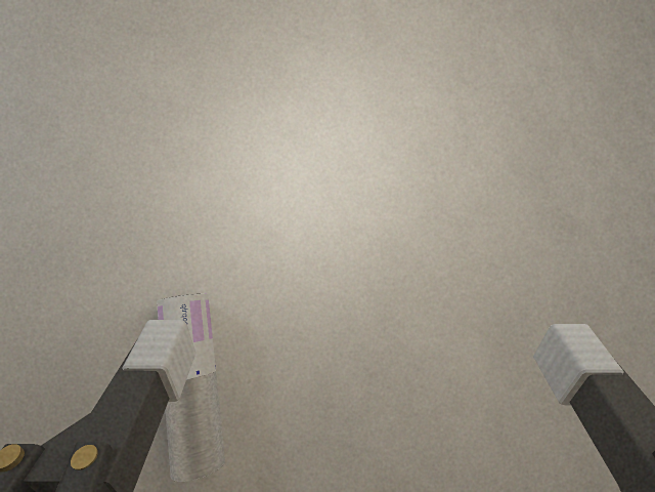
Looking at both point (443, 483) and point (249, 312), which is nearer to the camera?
point (249, 312)

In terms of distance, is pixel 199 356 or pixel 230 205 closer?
pixel 199 356

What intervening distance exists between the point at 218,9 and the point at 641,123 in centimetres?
45.5

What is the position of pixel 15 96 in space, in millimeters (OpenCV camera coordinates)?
(-136, -65, 156)

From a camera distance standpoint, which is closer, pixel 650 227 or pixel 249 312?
pixel 249 312

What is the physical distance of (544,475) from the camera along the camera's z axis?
0.762 feet

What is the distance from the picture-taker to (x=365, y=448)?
0.187 m

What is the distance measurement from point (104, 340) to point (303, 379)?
9.1 cm

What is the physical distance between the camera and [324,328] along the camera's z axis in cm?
19.1

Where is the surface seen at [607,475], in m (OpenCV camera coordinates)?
(0.201, 0.164, 0.256)

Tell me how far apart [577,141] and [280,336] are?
0.334 m

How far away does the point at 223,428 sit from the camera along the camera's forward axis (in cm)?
16.1

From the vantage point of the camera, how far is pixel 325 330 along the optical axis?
0.191m

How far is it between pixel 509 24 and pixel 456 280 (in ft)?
0.852

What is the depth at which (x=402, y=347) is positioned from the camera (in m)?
0.209

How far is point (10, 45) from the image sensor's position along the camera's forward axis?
0.522 feet

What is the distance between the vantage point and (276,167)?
200 mm
